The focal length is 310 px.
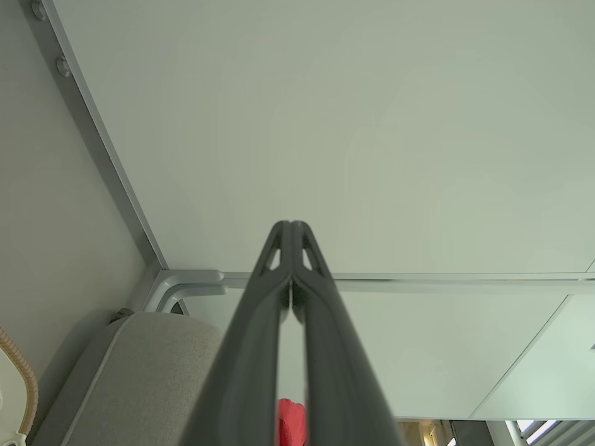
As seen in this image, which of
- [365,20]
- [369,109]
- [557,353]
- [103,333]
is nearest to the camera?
[365,20]

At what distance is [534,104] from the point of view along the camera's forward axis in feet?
1.748

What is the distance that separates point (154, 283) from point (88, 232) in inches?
11.23

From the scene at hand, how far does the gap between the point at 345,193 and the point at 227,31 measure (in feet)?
1.266

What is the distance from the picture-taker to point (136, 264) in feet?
2.735

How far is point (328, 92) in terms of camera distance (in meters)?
0.544

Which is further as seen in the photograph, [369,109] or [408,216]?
[408,216]

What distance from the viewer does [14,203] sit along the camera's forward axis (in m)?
0.479

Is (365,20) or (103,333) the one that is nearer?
(365,20)

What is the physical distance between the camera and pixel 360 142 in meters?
0.601

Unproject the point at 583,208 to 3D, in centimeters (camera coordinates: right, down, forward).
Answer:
(61.2, -3.0, 66.1)

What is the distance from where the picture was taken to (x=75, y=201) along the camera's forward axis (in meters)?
0.617

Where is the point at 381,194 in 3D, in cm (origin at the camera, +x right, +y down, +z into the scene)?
(18.1, -6.3, 67.4)

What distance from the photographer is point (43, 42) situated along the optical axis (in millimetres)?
525

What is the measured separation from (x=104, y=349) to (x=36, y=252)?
0.237 m

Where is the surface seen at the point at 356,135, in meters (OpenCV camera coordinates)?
(0.114, -0.169, 0.593)

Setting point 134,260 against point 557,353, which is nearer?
point 134,260

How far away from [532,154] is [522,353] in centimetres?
73.7

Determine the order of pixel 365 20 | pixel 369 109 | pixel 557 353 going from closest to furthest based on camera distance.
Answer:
1. pixel 365 20
2. pixel 369 109
3. pixel 557 353

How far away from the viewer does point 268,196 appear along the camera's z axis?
69.1 cm

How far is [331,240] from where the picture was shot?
0.767m

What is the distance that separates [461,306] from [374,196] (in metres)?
0.456

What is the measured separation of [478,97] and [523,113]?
0.301 feet
